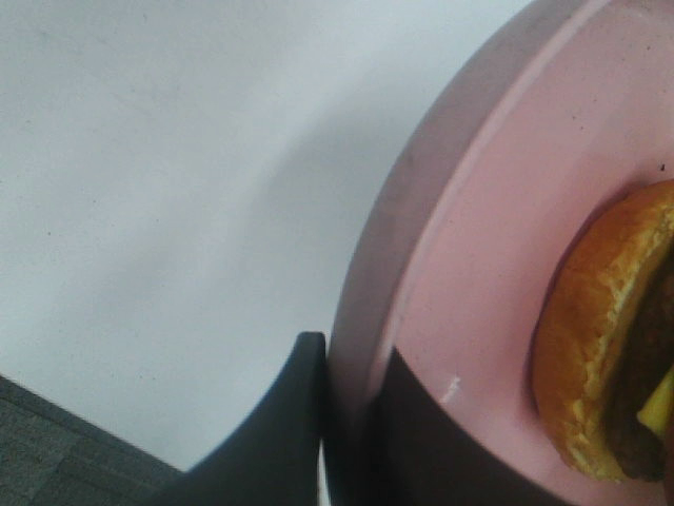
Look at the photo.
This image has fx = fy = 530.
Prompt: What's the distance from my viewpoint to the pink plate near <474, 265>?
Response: roughly 131 mm

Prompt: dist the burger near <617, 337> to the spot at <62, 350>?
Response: roughly 216 mm

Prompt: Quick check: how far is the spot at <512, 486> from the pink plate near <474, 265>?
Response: roughly 72 mm

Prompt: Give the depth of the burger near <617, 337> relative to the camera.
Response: roughly 135 mm

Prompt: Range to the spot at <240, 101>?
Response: roughly 268 mm

